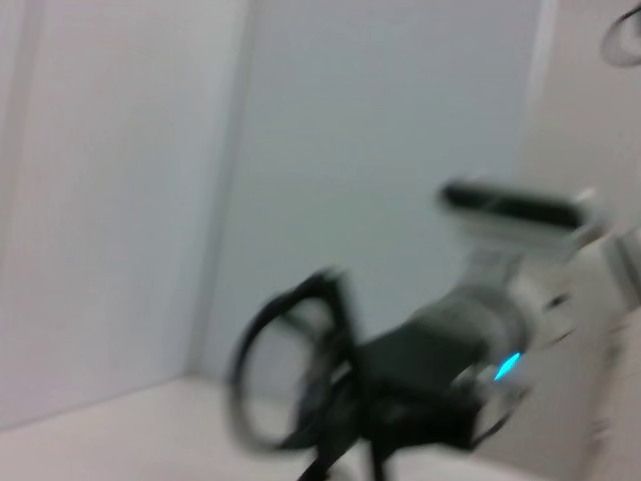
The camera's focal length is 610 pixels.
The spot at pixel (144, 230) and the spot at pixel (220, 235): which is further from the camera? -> the spot at pixel (220, 235)
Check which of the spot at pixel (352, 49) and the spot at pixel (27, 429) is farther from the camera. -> the spot at pixel (352, 49)
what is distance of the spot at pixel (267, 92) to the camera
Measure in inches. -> about 33.7 inches
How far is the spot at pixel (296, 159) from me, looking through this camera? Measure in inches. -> about 33.0 inches
